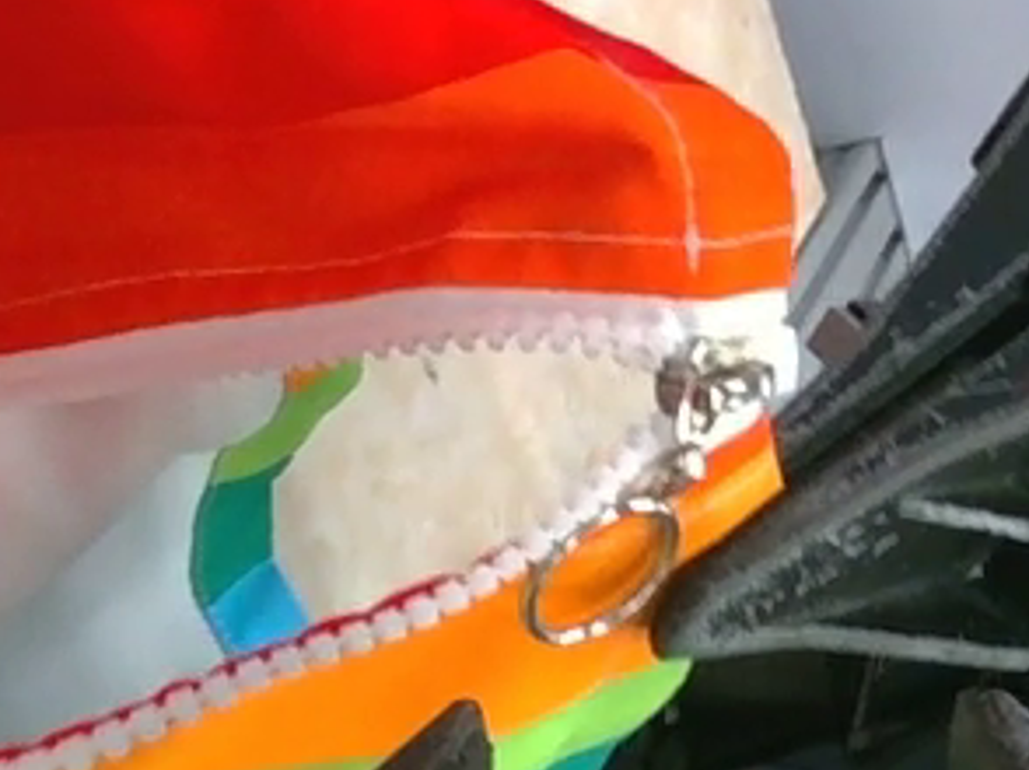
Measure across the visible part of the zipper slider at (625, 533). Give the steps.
Real size ≈ 4.2 cm
Edges: (556, 646), (744, 343)
Apparent size = √((744 − 556)² + (646 − 343)²) = 357 px
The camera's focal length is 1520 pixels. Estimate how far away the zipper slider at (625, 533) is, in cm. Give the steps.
Distance from the camera = focal length × real size ÷ apparent size = 1520 × 4.2 ÷ 357 = 17.9 cm
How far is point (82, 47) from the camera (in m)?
0.162
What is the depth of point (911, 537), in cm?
20.3
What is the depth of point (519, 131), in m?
0.163
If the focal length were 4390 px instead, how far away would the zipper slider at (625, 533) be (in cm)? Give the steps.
Distance from the camera = focal length × real size ÷ apparent size = 4390 × 4.2 ÷ 357 = 51.6 cm
